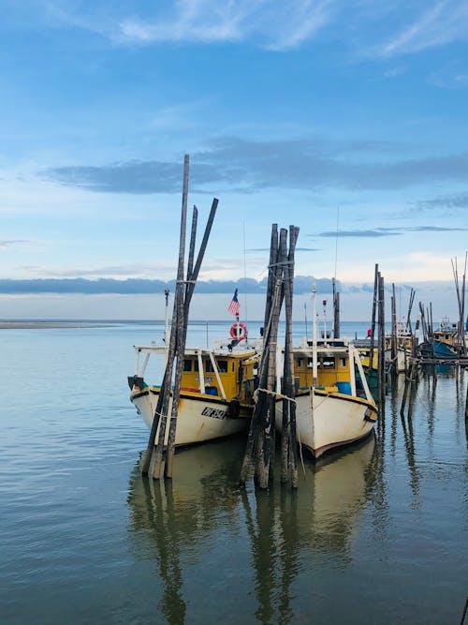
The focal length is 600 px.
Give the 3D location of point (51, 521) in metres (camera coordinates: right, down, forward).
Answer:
(-4.61, 5.26, 15.14)

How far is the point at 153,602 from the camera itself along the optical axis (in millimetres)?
10906

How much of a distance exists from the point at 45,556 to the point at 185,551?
9.88 feet

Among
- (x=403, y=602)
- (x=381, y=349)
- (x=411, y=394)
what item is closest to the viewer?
(x=403, y=602)

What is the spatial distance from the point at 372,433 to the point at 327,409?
7023 mm

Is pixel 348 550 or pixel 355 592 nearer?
pixel 355 592

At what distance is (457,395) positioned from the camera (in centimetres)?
3959

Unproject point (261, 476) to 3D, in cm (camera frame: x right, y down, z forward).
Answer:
(79, 466, 1712)

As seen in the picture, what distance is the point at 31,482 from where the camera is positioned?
61.4 ft

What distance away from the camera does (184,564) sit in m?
12.5

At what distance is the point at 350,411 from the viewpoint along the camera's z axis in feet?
72.0

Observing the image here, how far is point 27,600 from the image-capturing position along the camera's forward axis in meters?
11.0

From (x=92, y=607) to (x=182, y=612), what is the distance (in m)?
1.61

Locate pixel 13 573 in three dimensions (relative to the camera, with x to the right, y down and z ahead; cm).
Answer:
(-443, 525, 1208)

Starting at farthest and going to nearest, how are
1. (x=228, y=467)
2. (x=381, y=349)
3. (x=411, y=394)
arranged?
(x=381, y=349) → (x=411, y=394) → (x=228, y=467)

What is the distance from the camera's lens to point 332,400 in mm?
20672

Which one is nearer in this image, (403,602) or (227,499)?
(403,602)

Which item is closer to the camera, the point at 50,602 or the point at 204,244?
the point at 50,602

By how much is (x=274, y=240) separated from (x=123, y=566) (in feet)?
34.1

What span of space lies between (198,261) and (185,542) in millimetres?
8142

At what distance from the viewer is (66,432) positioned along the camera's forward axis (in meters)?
27.2

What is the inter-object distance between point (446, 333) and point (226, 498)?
51346 millimetres

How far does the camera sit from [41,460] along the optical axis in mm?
21656
